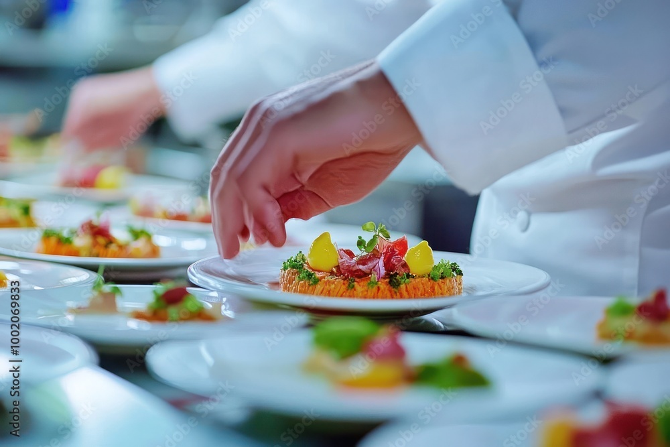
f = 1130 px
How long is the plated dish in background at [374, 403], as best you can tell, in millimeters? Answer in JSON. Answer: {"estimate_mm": 250}
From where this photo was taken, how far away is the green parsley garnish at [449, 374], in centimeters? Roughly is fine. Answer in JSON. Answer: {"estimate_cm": 63}
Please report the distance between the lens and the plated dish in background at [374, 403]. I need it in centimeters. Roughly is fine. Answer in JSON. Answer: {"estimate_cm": 61}
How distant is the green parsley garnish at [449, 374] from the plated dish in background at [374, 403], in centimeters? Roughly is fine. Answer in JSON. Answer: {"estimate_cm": 5}
